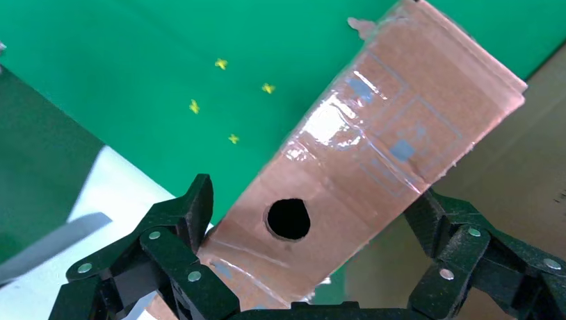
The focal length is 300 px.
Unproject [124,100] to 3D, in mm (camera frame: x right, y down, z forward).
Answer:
(-190, -71, 366)

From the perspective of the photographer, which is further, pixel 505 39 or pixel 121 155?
pixel 121 155

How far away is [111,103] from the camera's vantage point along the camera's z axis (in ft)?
1.22

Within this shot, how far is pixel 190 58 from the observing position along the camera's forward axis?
1.074 ft

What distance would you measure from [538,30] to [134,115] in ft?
1.35

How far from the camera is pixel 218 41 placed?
313 mm

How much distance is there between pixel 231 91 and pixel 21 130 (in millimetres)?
319

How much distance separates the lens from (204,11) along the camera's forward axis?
308 millimetres

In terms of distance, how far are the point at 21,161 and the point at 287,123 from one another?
0.40 meters

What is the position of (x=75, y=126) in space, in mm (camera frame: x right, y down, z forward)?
(-270, -43, 398)

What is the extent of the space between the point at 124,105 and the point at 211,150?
0.391 feet

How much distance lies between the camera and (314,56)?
0.971 feet

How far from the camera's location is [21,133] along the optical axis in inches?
16.58

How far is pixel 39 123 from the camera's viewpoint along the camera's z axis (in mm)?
411

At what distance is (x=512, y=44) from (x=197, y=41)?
293mm

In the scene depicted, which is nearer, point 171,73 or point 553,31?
point 553,31

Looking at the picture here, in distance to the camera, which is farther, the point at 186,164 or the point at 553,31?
the point at 186,164

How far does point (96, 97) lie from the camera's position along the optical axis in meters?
0.38

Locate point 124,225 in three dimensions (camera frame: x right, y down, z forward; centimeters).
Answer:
(-22.5, 9.3, 43.0)

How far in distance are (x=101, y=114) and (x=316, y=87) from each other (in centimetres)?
27.1

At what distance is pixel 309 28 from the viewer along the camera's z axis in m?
0.29
